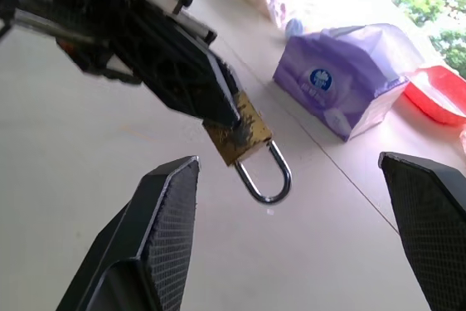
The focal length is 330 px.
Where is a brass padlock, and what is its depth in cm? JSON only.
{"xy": [235, 143], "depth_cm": 14.7}
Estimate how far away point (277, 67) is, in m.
0.38
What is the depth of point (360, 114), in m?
0.33
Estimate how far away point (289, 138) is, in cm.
33.0
